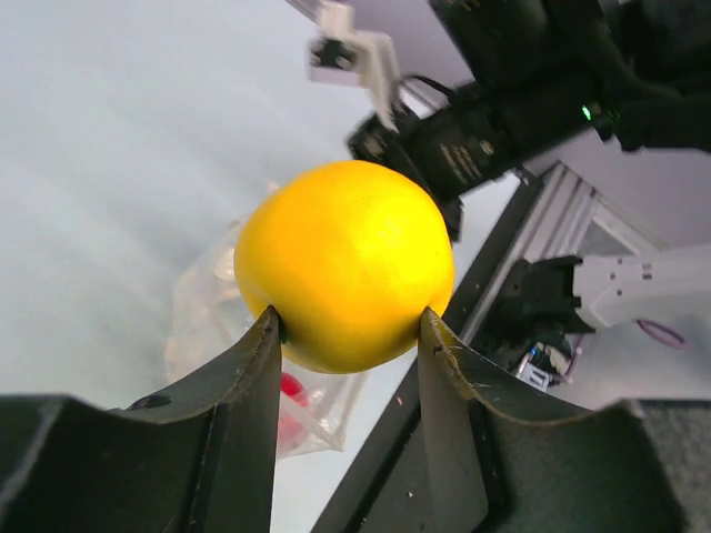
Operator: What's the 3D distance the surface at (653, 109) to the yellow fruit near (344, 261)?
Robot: around 18.4 centimeters
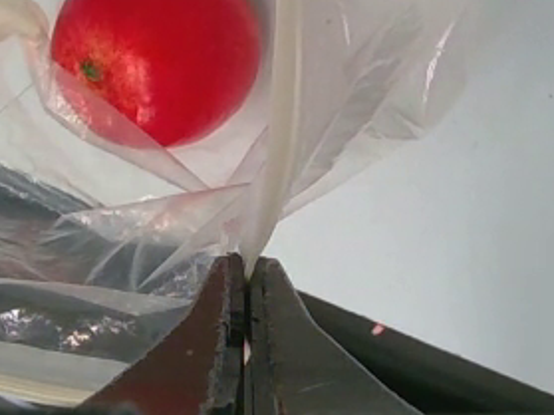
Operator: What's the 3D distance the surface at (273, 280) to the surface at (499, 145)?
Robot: around 19.1 centimeters
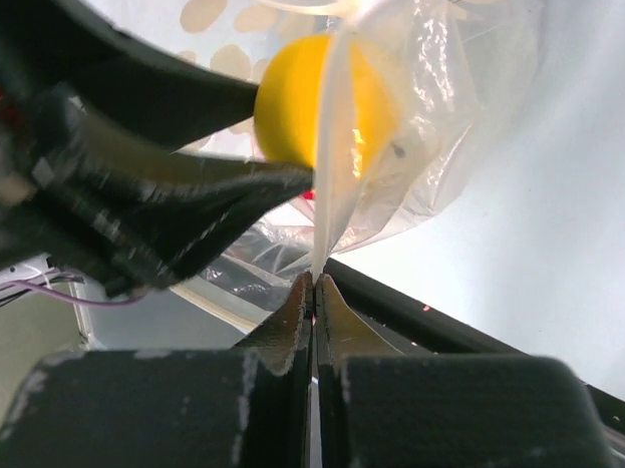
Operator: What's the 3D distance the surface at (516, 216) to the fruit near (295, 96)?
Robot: around 18.6 centimeters
